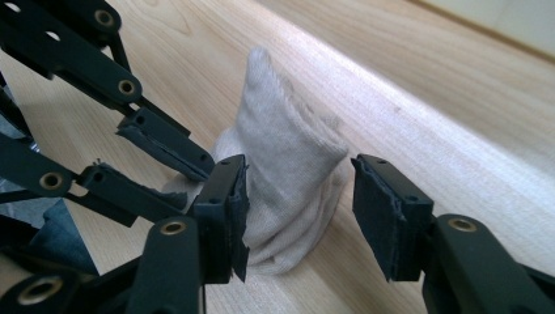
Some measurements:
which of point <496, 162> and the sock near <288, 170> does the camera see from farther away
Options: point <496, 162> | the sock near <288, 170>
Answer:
point <496, 162>
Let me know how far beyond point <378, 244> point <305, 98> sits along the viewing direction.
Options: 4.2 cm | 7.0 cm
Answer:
7.0 cm
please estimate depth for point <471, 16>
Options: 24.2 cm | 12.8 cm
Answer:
12.8 cm
